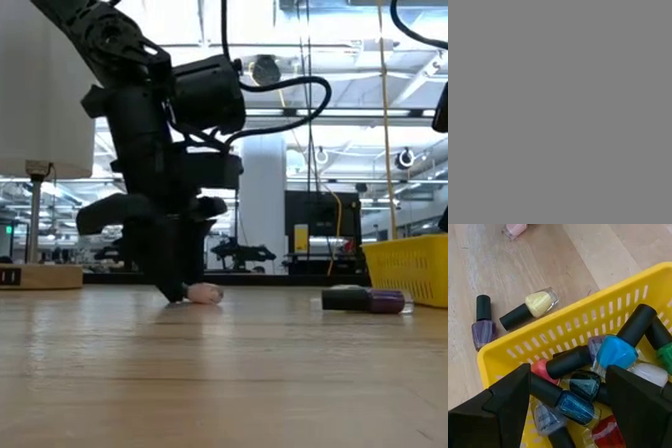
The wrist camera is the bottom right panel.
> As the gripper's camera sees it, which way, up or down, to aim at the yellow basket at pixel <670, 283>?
up
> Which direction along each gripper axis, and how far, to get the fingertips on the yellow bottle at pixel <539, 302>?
left: 0.8 inches, up: 0.7 inches, forward: 4.0 inches
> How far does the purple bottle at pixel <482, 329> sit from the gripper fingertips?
4.8 inches
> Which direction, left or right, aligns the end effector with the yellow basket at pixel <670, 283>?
right
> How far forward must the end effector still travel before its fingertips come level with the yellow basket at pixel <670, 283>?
1.8 inches
